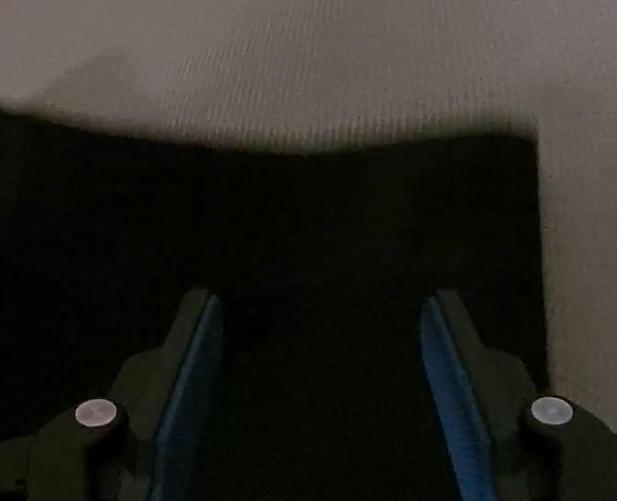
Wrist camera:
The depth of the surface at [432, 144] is 18cm.
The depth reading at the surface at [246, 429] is 15cm.
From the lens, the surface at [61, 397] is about 17cm away.
